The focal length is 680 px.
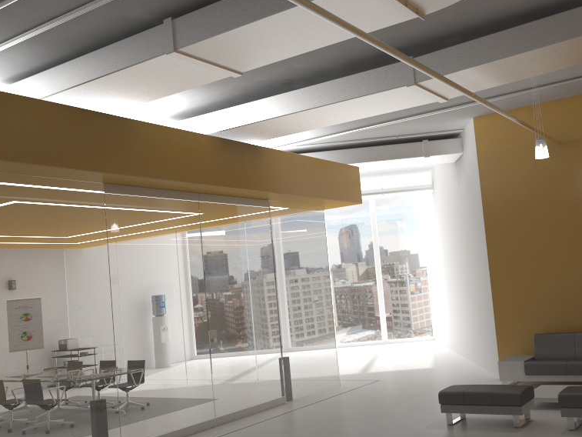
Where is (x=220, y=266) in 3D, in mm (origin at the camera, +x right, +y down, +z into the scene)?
(-1032, 702, 9930)

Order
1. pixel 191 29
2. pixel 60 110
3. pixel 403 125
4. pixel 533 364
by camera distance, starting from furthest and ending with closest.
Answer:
pixel 403 125
pixel 533 364
pixel 60 110
pixel 191 29

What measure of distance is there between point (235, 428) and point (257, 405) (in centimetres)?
115

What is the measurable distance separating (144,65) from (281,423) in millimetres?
5120

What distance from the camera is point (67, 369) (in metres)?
7.51

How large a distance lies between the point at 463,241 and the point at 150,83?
8.43m

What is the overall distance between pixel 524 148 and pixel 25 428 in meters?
8.65

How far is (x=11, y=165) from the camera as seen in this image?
272 inches

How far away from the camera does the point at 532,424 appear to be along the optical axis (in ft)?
25.8

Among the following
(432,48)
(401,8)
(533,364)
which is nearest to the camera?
(401,8)

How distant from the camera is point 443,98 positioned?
28.0 ft

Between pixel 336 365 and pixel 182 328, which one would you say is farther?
pixel 336 365

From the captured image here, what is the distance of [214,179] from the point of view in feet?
30.4

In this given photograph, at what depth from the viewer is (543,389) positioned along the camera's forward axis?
30.3 ft

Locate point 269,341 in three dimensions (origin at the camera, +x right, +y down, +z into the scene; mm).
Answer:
(-339, 1933, 10680)

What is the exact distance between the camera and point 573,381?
34.4 feet

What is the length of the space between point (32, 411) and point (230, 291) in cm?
360

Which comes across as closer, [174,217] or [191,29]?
[191,29]

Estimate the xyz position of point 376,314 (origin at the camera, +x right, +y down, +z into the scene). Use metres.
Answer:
(2.47, 2.78, 19.68)

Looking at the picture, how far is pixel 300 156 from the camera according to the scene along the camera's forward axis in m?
11.2

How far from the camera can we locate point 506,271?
11.5 metres

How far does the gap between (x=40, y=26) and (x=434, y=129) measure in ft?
25.9

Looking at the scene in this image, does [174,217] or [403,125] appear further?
[403,125]
